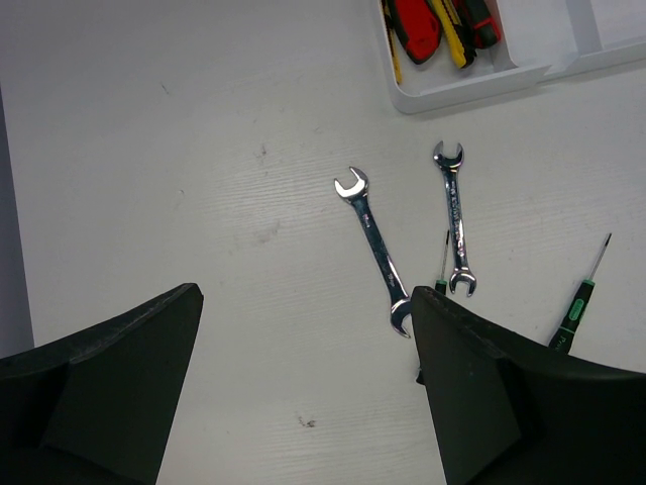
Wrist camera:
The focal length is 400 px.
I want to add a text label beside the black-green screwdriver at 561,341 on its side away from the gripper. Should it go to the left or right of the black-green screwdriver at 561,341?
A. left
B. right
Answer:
B. right
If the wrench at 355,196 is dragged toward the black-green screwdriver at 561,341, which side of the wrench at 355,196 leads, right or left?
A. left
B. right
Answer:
B. right
